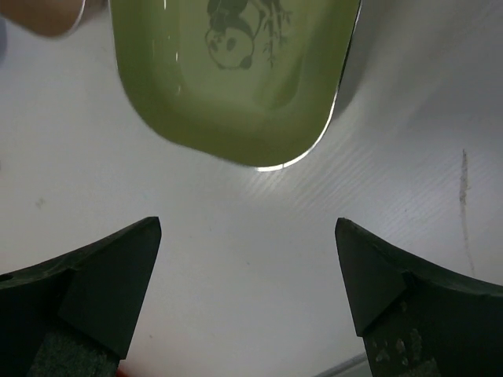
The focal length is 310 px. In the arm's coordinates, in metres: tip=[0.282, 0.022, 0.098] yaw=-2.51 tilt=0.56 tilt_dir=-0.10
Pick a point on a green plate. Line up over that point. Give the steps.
Green plate: pixel (233, 78)
Spot straight below the gripper: (303, 159)
Offset right in the image ≈ -0.052 m
Offset up in the image ≈ 0.051 m
Image right, in the arm's axes = (cos(yaw), sin(yaw)) = (cos(-2.51), sin(-2.51)) = (-0.807, -0.590)
Image up, in the arm's axes = (-sin(yaw), cos(yaw)) = (0.590, -0.807)
Move = offset right · image right + offset up · image up = -0.052 · (-0.807, -0.590) + 0.051 · (0.590, -0.807) = (0.072, -0.010) m
New position = tip + move = (0.282, 0.022) + (0.072, -0.010) = (0.354, 0.012) m
Length of the move = √(0.072² + (-0.010)²) = 0.073 m
Lined up before the move (within 0.02 m)? 0.073 ≥ 0.02, so no
